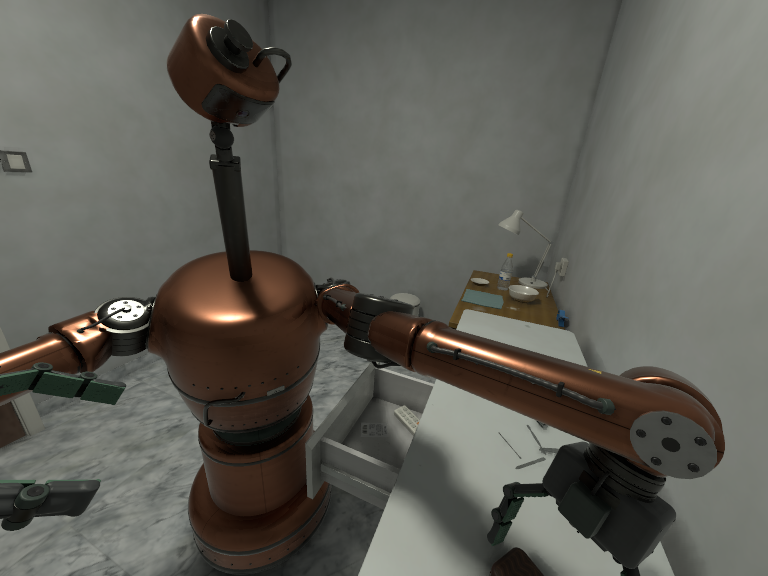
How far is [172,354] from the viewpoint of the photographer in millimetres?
650

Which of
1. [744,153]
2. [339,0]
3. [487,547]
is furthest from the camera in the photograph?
[339,0]

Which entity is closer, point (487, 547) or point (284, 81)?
point (487, 547)

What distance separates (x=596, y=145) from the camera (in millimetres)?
1469

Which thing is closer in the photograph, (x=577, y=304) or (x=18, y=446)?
(x=577, y=304)

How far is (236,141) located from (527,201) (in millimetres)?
2211

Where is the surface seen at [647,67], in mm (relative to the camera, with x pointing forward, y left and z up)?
(1004, -901, 754)

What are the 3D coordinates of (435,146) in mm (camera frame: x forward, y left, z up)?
(2137, -375, 1031)

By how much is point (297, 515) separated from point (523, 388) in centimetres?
108.6

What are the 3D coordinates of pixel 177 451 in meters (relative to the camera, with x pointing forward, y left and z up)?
(1.400, 0.985, -0.780)

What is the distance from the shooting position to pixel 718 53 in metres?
0.619

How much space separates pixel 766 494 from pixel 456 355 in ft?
1.344

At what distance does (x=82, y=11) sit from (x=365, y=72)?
153.5 cm

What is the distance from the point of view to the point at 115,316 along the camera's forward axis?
0.613m

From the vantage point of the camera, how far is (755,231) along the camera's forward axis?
0.436 meters

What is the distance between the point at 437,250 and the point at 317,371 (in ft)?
4.252

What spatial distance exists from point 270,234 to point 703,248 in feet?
9.316

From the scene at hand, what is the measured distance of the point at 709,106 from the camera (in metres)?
0.612

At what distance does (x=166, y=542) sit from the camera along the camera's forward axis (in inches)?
41.82

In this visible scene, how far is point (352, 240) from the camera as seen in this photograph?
2.635m

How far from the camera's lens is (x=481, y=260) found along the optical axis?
225.5cm

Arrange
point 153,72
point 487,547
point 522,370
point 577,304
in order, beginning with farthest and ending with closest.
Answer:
point 153,72, point 577,304, point 487,547, point 522,370

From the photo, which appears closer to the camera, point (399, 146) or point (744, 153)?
point (744, 153)
